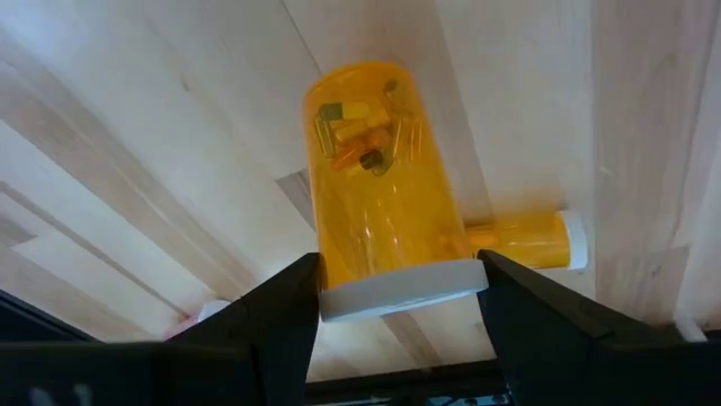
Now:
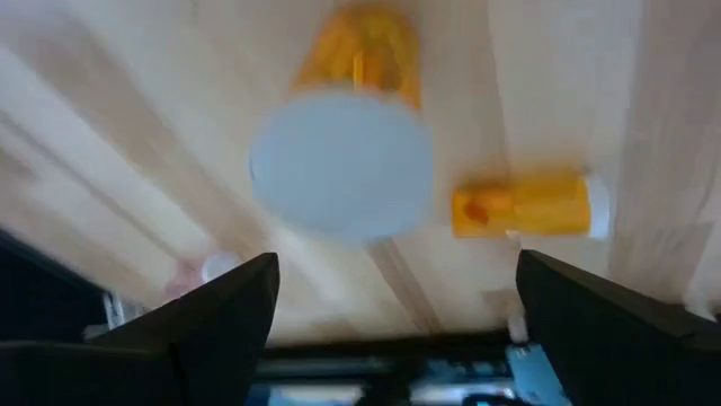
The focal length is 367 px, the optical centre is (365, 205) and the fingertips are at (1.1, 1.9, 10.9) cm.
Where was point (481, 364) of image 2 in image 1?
[483, 397]
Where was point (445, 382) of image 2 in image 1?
out of view
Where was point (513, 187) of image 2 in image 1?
[496, 225]
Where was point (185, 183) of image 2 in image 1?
[179, 235]
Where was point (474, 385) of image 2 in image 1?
out of view
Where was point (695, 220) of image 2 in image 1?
[670, 244]
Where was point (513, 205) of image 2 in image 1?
[496, 242]
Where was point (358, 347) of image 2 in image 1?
[358, 385]
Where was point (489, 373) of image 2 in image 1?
[492, 404]
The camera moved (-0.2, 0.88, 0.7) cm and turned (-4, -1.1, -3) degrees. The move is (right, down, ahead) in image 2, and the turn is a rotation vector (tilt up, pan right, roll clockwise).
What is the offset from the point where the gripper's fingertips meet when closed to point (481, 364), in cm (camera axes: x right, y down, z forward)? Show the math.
In image 1: (483, 397)
Lens distortion: small
With the camera's turn undone = (483, 397) rotated by (4, 1.1, 3) degrees = (477, 372)
Parallax in y = 372 - 364 = 8 px, too small to triangulate
Depth ≈ 28.3 cm
Right of the camera = (x - centre x) * depth / focal length = (481 - 365) * 28.3 / 367 = 8.9 cm
Down from the camera = (y - centre y) * depth / focal length = (364 - 205) * 28.3 / 367 = 12.3 cm
Offset = (right, down, depth) - fingertips = (8.9, 12.3, 28.3) - (1.1, 1.9, 10.9) = (7.8, 10.4, 17.4) cm
If I closed now, would that point be between the fingertips? no
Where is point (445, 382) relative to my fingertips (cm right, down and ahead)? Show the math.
In image 1: out of view, so can't triangulate
Depth ≈ 30.9 cm
Right of the camera = (x - centre x) * depth / focal length = (445 - 365) * 30.9 / 367 = 6.7 cm
Down from the camera = (y - centre y) * depth / focal length = (382 - 205) * 30.9 / 367 = 14.9 cm
Offset = (right, down, depth) - fingertips = (6.7, 14.9, 30.9) - (1.1, 1.9, 10.9) = (5.6, 13.0, 20.0) cm
If I closed now, would that point be between the fingertips? no
